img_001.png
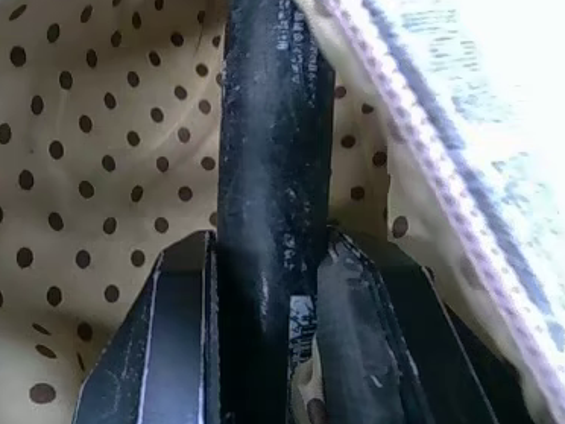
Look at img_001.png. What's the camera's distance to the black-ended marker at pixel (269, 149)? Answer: 3.5 inches, roughly.
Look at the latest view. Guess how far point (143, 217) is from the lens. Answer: It's 4.8 inches away.
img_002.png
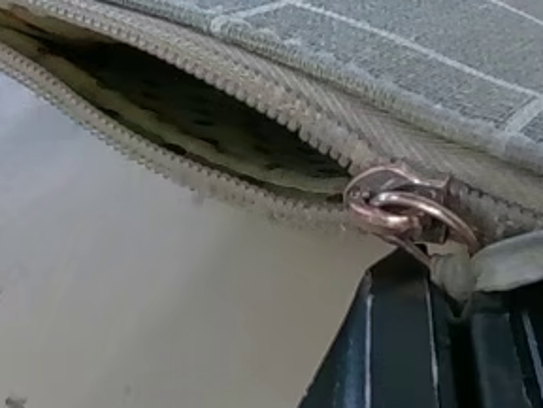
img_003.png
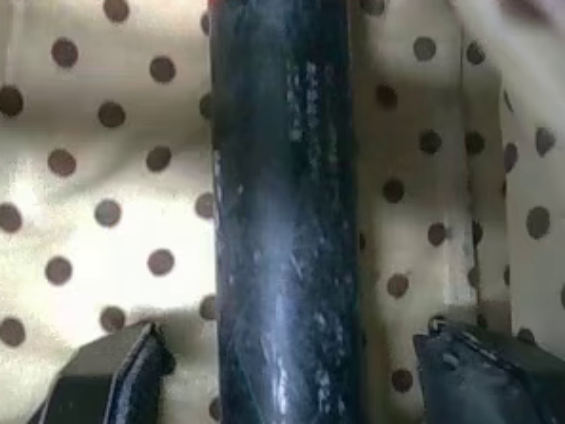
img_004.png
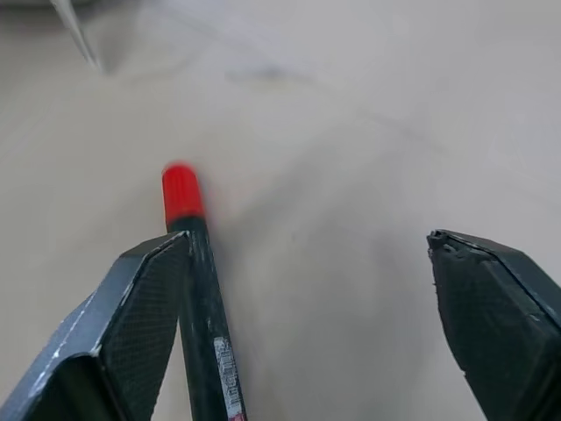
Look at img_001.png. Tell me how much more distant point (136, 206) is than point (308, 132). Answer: Point (136, 206) is farther by 1.3 inches.
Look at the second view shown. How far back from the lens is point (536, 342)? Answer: Its depth is about 2.6 inches.
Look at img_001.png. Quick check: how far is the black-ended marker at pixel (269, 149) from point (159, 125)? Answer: It's about 1.8 inches.
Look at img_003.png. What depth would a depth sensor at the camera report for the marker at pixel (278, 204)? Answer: Somewhere near 3.9 inches.
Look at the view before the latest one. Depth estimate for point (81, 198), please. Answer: Looks like 4.1 inches.
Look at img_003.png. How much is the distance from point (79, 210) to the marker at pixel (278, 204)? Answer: That's roughly 1.1 inches.
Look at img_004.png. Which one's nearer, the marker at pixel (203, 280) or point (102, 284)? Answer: Point (102, 284) sits closer.
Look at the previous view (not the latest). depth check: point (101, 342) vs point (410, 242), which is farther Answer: That would be point (410, 242).
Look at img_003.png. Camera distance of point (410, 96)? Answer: Roughly 4.5 inches from the viewpoint.
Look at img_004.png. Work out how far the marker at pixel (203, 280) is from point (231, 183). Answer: The distance is about 2.0 inches.
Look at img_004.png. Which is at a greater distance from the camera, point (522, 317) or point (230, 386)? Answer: I'd go with point (230, 386).
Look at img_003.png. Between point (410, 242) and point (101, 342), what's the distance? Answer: About 2.0 inches.
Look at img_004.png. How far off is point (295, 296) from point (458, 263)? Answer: About 2.4 inches, straight-line.
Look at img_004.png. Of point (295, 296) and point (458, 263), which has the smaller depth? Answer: That would be point (458, 263).
